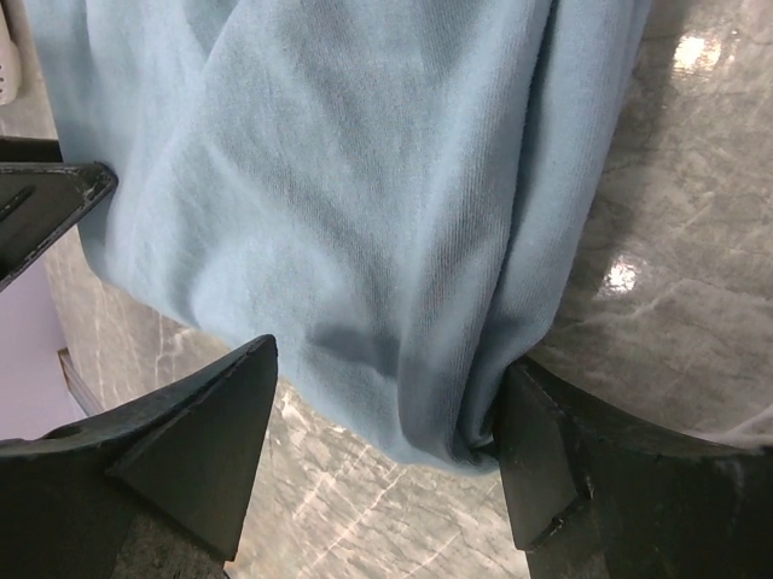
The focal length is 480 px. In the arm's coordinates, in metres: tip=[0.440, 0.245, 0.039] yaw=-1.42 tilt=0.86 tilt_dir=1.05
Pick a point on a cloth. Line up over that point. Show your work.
Cloth: pixel (360, 177)
Spot straight below the gripper: (385, 342)
Error right in the picture ≈ -0.010 m
Error up in the picture ≈ 0.050 m
Picture right, in the arm's axes = (cos(yaw), sin(yaw)) = (cos(-1.42), sin(-1.42)) = (0.150, -0.989)
Picture up, in the arm's axes = (-sin(yaw), cos(yaw)) = (0.989, 0.150)
Move = error right × picture right + error up × picture up = -0.010 × (0.150, -0.989) + 0.050 × (0.989, 0.150) = (0.048, 0.017) m
Target = tip + move = (0.440, 0.245) + (0.048, 0.017) = (0.488, 0.262) m
Distance to move = √(0.048² + 0.017²) = 0.051 m
Lined up before moving (within 0.02 m)? 0.051 ≥ 0.02, so no
